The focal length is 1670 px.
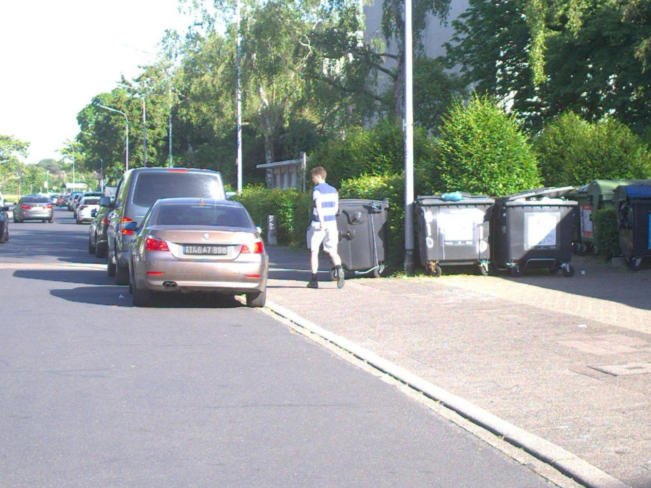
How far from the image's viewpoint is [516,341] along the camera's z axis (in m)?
16.9

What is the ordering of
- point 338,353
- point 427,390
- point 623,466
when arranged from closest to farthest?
point 623,466 → point 427,390 → point 338,353

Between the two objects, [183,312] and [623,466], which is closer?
[623,466]

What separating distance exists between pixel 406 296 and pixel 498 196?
174 inches

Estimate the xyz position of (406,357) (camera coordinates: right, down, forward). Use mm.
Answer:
(780, 1084, 15995)

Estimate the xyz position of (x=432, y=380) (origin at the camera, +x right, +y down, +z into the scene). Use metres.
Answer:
(0.91, 1.15, 14.17)

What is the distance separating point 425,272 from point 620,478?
1832cm

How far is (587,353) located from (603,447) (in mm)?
5220

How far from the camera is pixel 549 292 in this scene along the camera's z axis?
23.4 metres

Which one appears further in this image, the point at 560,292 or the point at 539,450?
the point at 560,292

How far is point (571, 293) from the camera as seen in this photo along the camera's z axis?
23476 millimetres

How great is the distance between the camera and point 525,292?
23.8 m

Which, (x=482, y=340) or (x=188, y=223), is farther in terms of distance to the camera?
(x=188, y=223)

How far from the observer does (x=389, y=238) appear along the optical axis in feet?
90.3

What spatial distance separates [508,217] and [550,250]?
33.5 inches

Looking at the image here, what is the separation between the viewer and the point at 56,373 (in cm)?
1418

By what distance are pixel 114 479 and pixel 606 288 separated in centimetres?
1667

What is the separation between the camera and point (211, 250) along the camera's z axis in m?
21.8

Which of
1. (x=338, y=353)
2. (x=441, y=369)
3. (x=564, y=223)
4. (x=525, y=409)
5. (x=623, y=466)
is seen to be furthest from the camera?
(x=564, y=223)

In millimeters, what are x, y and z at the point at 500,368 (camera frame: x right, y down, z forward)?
(1553, 1099, 14773)

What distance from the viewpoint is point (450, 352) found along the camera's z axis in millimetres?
16286

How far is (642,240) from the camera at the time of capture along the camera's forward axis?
28.0 m

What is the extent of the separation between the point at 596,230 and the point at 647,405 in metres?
20.0
